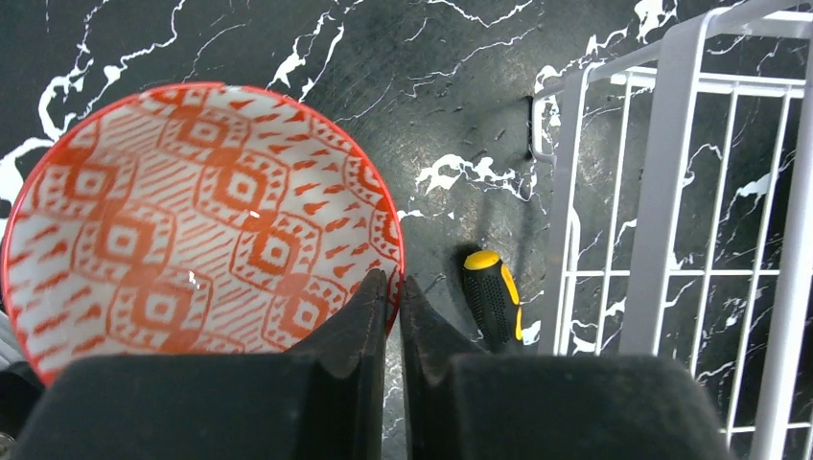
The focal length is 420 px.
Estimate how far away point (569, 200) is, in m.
0.167
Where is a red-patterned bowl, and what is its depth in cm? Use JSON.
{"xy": [204, 227], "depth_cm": 16.3}
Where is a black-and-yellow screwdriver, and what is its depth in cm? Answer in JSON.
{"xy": [489, 287], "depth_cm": 20.3}
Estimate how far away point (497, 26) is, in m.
0.207
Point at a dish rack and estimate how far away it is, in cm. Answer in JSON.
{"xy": [685, 79], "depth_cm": 11.0}
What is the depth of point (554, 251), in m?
0.176
